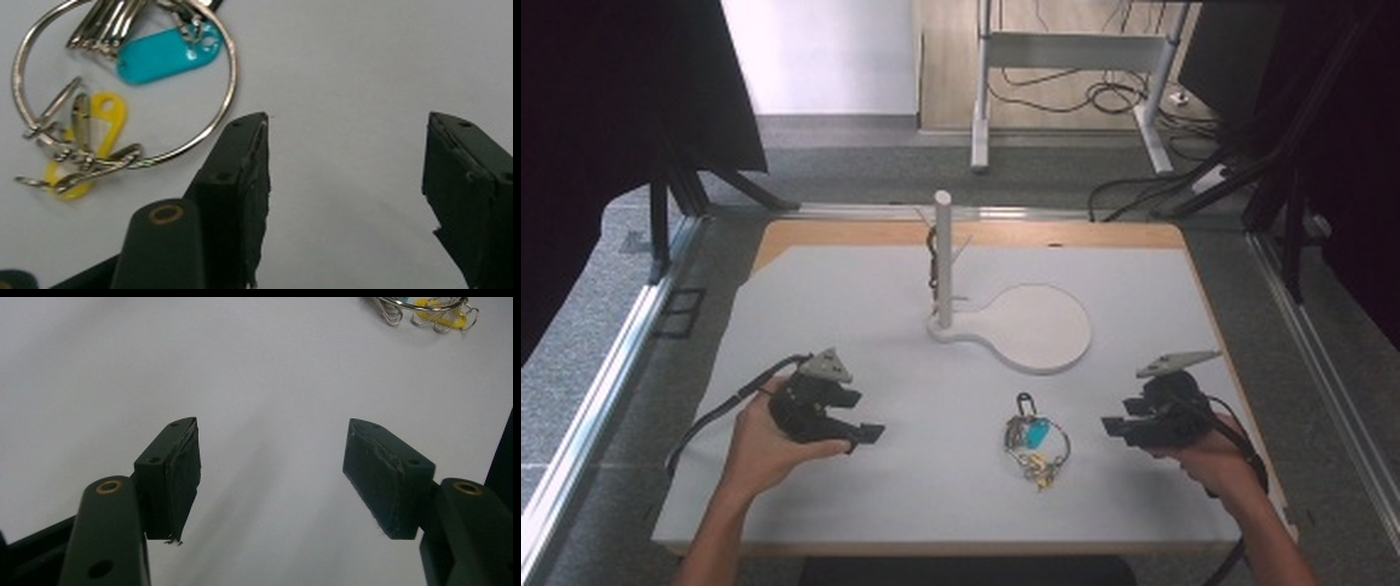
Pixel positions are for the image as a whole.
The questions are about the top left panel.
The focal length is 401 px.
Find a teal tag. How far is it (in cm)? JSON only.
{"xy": [162, 55], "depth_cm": 18.0}
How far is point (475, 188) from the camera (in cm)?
7.3
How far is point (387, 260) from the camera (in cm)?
14.9
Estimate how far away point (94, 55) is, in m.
0.187
